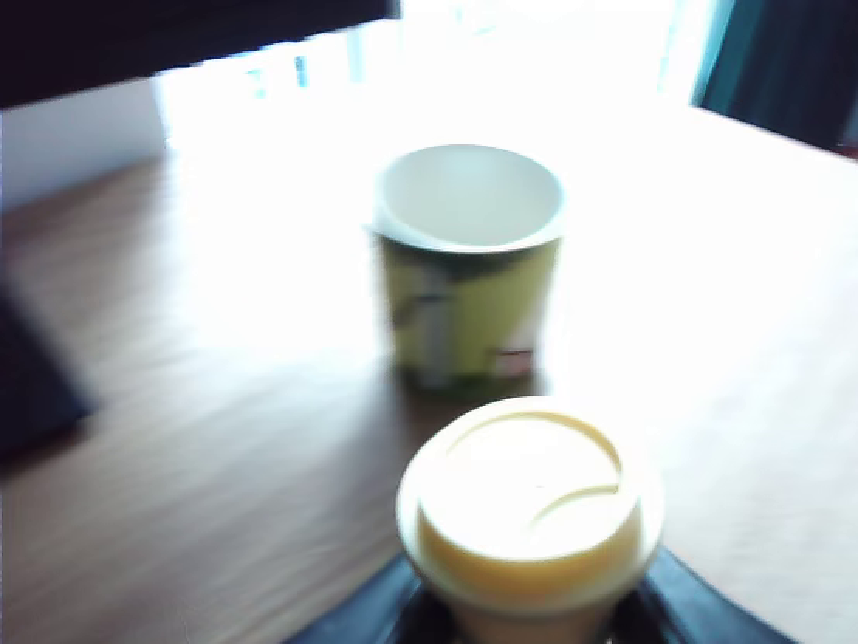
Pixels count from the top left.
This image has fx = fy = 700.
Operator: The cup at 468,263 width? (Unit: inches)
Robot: approximately 2.5 in
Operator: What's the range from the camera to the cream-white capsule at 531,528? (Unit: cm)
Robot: approximately 8.8 cm
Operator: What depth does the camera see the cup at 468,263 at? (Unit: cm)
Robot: approximately 23.9 cm
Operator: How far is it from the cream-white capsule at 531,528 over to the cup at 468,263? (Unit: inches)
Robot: approximately 6.4 in
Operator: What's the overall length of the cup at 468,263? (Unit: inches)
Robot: approximately 3.9 in
